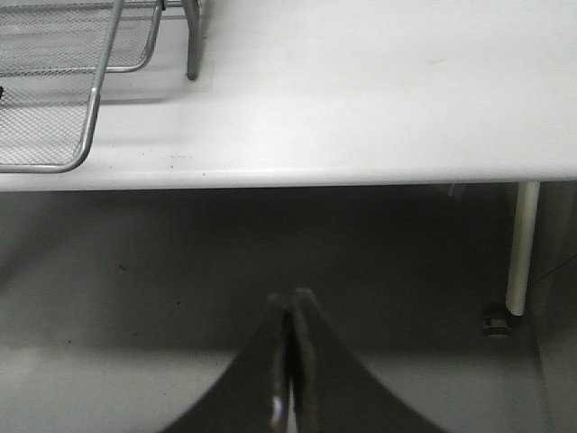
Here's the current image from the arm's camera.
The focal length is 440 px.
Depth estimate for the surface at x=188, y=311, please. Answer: 1108 mm
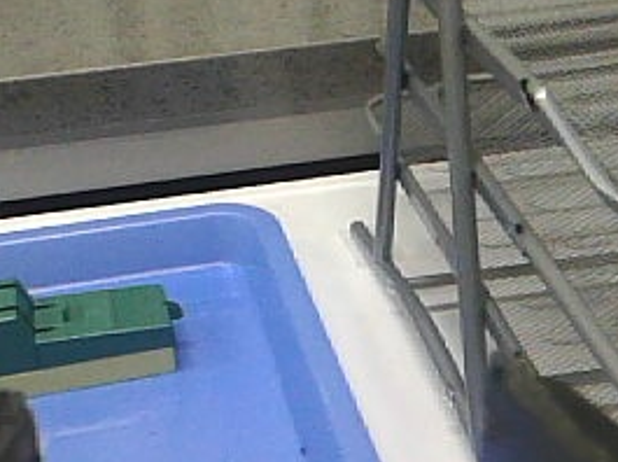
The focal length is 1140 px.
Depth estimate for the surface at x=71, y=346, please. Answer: 559 mm
